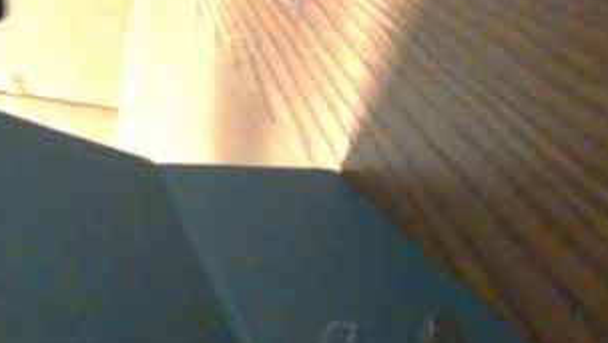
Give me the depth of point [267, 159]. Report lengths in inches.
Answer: 14.9in
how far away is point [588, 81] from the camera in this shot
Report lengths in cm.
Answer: 16.2cm
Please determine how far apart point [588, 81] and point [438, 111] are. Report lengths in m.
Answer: 0.068m
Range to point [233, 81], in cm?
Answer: 44.6cm
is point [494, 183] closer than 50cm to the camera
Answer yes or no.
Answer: yes
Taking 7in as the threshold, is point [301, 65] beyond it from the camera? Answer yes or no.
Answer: yes
